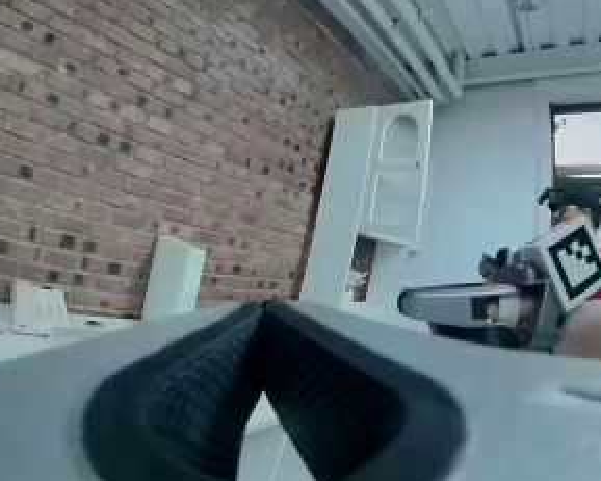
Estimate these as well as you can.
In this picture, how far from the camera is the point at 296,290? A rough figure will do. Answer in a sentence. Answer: It's roughly 1.8 m from the lens.
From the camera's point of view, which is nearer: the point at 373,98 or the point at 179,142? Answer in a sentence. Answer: The point at 179,142 is the nearer one.
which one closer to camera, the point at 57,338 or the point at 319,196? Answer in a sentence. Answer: The point at 57,338 is nearer the lens.
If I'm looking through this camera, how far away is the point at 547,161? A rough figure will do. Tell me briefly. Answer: Roughly 1.9 m from the viewpoint.
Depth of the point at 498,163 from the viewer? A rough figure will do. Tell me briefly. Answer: 2.1 m from the camera.
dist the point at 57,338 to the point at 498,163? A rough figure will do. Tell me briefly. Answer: Around 2.7 m, point to point.
